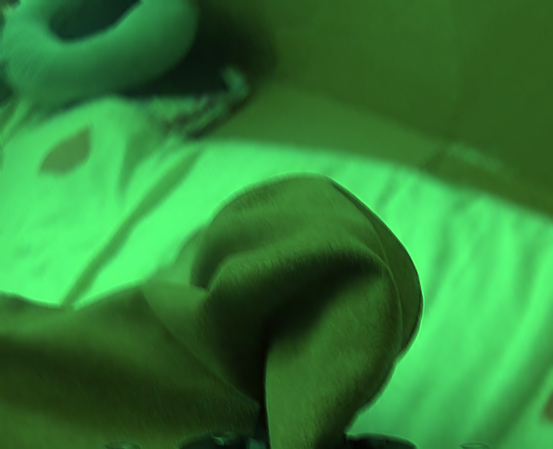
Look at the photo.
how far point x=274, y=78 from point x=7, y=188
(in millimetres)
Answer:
378 mm
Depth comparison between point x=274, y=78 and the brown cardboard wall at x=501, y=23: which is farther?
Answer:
point x=274, y=78
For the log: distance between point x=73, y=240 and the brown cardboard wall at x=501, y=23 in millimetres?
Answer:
424 mm
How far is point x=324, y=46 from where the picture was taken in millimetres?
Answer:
531 mm
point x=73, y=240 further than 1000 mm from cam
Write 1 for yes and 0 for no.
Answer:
0
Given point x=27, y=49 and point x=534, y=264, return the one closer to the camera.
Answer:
point x=534, y=264
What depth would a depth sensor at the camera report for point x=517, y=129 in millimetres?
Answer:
357 mm
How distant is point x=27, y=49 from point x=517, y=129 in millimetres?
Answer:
571 mm
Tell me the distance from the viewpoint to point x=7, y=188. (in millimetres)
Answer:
540 mm
